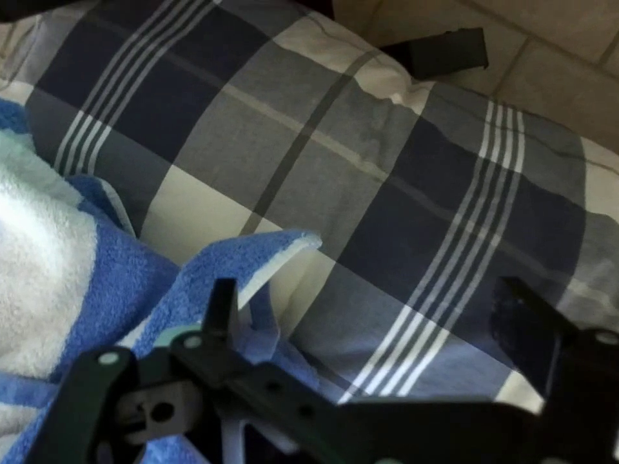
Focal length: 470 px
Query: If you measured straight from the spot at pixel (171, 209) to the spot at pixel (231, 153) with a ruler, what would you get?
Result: 6.6 cm
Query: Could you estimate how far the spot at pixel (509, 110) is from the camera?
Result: 44.0 cm
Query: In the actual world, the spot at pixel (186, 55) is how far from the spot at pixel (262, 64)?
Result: 6.6 cm
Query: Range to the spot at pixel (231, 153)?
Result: 37.5 cm
